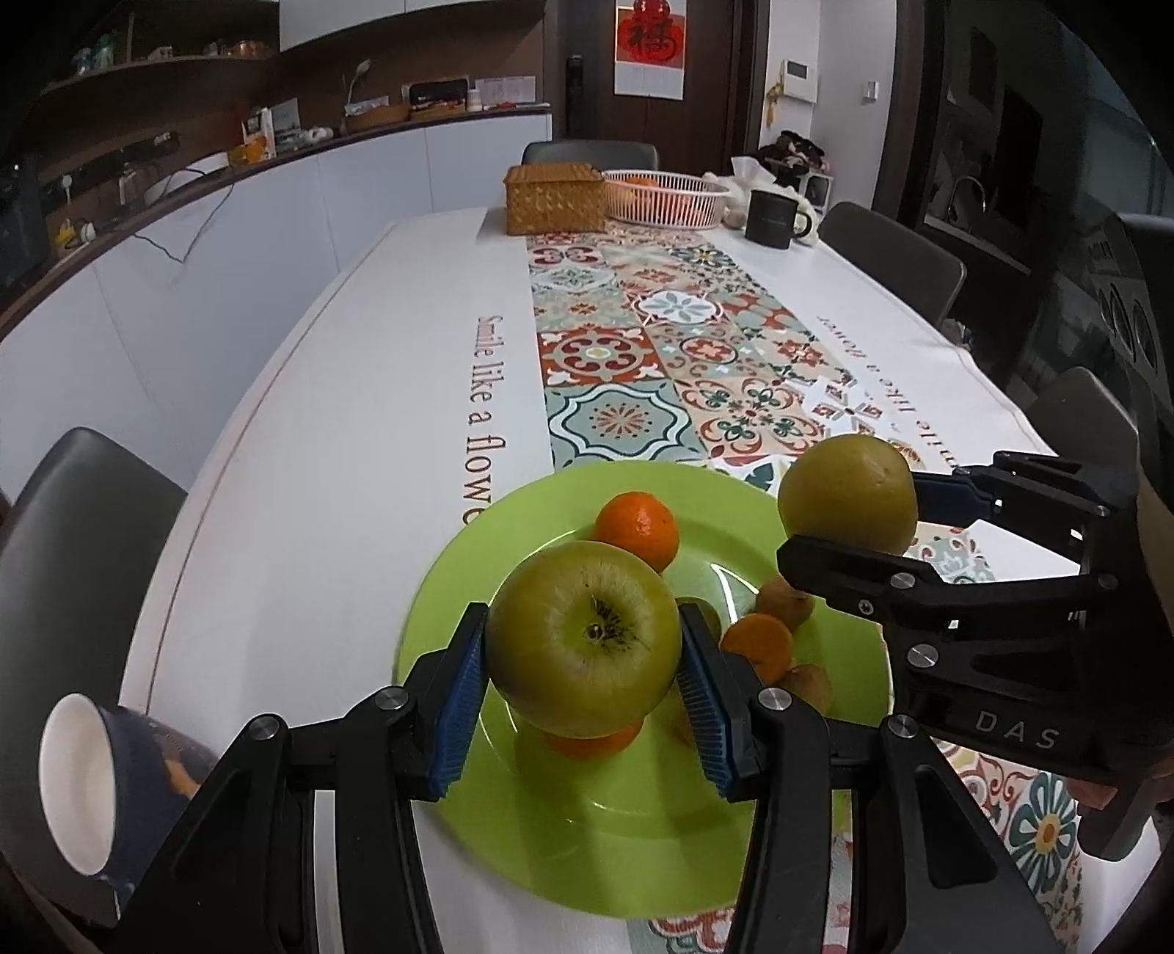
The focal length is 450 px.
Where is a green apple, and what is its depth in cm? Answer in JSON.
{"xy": [585, 624], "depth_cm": 10.0}
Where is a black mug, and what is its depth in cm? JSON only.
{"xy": [772, 213], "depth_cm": 59.9}
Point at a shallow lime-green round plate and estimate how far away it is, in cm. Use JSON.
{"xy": [629, 833], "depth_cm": 13.5}
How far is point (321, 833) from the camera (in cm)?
13.0
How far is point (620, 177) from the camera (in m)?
0.735
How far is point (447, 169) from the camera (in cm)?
127.6
